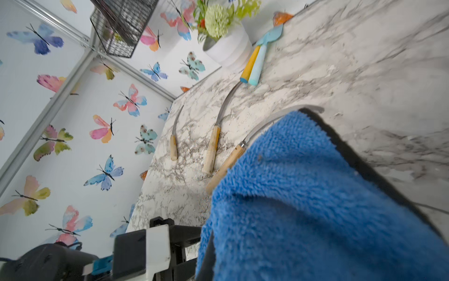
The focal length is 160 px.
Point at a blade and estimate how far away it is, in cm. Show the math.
Pixel: (234, 89)
Endpoints: (216, 125), (237, 83)
Span in pixels = sqrt((237 - 216)^2 + (125 - 83)^2) = 47 px
Real span ≈ 13.4 cm
Distance = focal length * real span / span in pixels = 160 * 13.4 / 47 = 45.6 cm
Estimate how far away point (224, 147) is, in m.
0.405
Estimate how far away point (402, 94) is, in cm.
19.8
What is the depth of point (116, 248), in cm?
12.4
